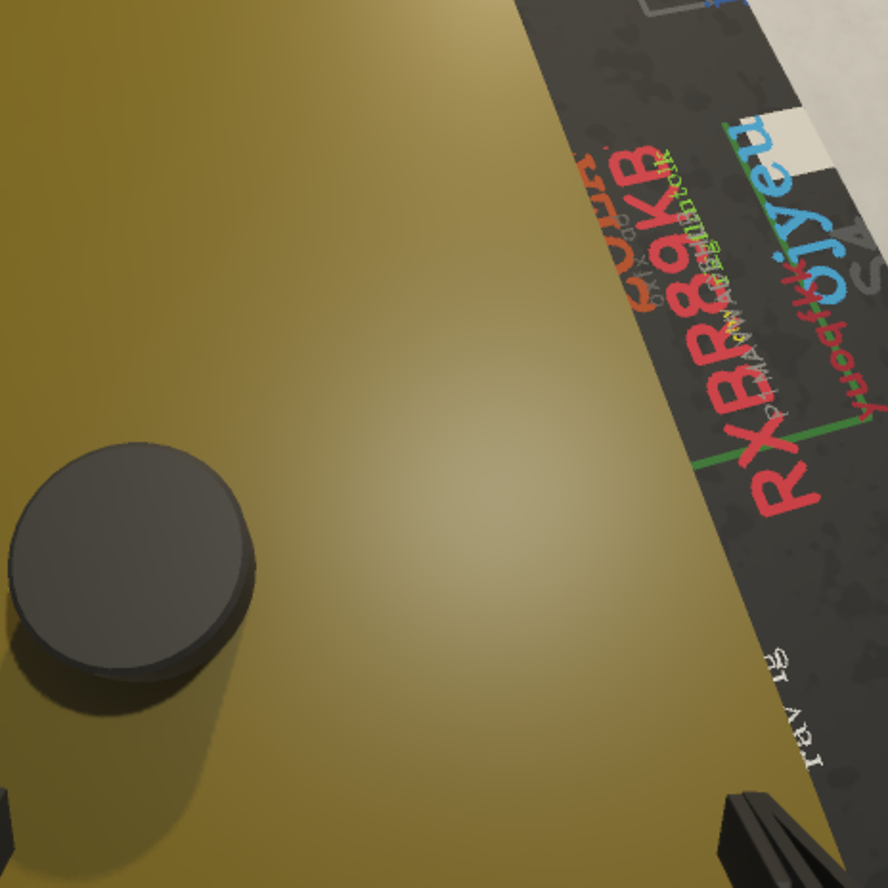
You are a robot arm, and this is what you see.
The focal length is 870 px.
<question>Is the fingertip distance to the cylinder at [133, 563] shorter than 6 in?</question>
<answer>Yep.</answer>
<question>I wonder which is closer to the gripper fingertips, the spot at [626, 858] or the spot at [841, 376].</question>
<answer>The spot at [626, 858].</answer>
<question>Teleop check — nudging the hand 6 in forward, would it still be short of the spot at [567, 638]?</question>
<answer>Nope.</answer>
